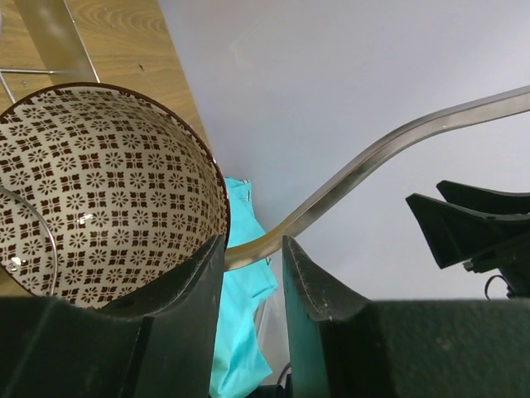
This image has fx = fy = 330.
**If you faced the camera, which of your ears, right or left, would be farther from the patterned bowl at (122, 182)?**
left

**To slide the patterned bowl at (122, 182) toward the centre of the photo, which side of it should I push, left or right?**
left

